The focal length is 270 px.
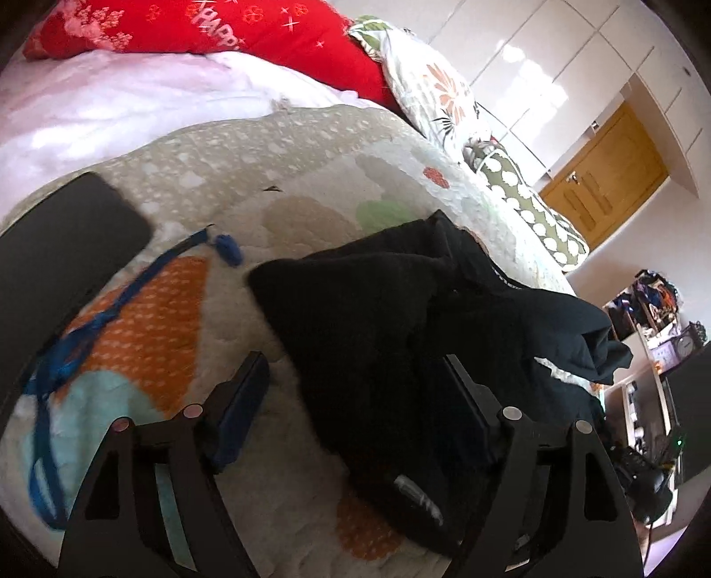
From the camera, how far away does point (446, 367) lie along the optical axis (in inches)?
3.90

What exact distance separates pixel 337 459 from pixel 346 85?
2.112 feet

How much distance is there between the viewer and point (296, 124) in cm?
26.1

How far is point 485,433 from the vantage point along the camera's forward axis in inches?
2.58

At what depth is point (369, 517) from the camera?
0.090 m

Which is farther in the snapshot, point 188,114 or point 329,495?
point 188,114

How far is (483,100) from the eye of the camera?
56.74 inches

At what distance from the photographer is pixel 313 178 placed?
0.708ft

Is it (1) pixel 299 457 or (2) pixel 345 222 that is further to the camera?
(2) pixel 345 222

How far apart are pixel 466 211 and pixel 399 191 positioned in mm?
137

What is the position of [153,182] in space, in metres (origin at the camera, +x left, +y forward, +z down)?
(0.126, 0.130, -0.069)

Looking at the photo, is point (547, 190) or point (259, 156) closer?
point (259, 156)

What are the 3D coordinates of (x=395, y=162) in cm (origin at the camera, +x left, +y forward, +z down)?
(-5.7, 32.9, -17.0)

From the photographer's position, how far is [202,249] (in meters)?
0.127

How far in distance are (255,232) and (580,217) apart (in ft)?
10.781

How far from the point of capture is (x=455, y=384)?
91 mm

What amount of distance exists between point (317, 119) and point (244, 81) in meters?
0.162
